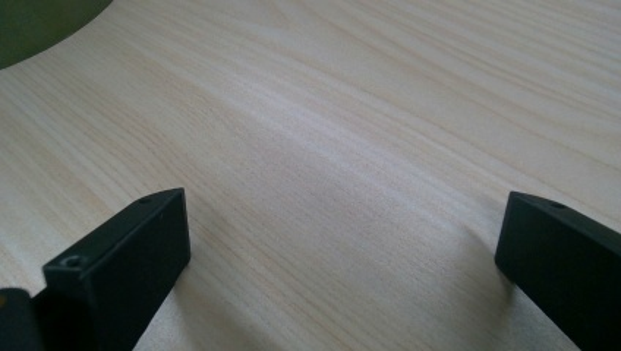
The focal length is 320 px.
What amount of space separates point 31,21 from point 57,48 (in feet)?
0.040

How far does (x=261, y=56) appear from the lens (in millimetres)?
137

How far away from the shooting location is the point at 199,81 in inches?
5.14

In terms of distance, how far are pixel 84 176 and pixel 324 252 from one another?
0.290ft

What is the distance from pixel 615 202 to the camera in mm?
107

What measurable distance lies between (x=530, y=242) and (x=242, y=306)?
0.255ft

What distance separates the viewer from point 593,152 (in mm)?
115

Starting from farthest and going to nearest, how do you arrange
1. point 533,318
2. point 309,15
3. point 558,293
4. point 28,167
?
point 309,15 → point 28,167 → point 533,318 → point 558,293

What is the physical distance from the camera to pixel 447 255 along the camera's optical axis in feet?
0.326

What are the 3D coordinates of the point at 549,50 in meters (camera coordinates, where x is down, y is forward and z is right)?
(-0.055, 0.138, 0.105)

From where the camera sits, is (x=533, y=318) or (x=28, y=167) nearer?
(x=533, y=318)

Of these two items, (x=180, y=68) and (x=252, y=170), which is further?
(x=180, y=68)

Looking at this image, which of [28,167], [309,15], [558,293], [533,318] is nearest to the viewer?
[558,293]

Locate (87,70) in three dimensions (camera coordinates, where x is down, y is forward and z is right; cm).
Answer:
(-4.4, 13.4, -9.4)

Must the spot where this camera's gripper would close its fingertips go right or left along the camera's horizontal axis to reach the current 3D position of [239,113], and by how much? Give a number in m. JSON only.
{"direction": "left", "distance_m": 0.036}

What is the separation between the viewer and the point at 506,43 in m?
0.140

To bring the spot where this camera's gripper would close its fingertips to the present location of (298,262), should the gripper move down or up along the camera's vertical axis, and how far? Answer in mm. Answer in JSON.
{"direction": "down", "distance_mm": 20}

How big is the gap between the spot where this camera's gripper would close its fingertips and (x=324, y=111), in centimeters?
3.3

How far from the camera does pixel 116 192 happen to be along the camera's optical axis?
0.109 m

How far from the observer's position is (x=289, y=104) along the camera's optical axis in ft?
0.411

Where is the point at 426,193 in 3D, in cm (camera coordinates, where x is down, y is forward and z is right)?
(0.6, 10.8, 4.0)

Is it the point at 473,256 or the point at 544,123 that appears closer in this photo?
the point at 473,256

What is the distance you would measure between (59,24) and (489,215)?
19.0 cm

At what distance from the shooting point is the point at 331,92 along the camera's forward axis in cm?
12.8

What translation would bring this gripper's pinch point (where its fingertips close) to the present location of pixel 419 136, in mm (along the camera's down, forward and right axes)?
(-21, 6, 32)

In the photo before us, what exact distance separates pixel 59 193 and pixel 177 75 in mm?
62

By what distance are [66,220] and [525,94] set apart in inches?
6.91
